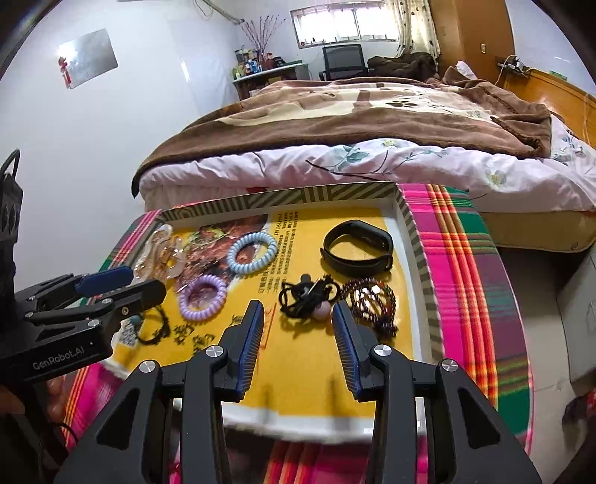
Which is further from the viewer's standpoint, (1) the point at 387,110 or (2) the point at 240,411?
(1) the point at 387,110

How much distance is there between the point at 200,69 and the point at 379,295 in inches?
91.48

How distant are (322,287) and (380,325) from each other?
2.03 inches

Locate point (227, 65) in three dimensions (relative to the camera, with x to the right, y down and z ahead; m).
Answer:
(-0.737, -1.978, 1.779)

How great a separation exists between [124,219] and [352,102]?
1437 millimetres

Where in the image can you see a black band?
(357, 248)

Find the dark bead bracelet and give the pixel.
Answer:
(369,296)

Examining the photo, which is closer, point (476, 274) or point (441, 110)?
point (476, 274)

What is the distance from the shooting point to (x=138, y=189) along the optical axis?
77.6 centimetres

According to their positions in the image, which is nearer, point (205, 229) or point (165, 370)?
point (165, 370)

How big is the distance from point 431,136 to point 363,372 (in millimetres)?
661

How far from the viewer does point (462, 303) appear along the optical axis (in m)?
0.150

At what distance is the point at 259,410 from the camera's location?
0.431 ft

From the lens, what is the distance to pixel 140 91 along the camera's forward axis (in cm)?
101.9

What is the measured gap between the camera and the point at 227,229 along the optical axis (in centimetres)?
28.1

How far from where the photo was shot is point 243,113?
2.573 feet

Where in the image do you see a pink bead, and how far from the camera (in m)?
(322, 311), 0.163 m

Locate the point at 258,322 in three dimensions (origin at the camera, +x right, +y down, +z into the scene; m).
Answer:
(-0.018, 0.035, 0.105)

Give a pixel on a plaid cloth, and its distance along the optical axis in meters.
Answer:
(462, 261), 0.176 meters

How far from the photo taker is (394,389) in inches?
2.26

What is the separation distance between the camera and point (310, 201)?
0.845ft

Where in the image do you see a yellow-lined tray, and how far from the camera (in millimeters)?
(335, 194), 245 millimeters
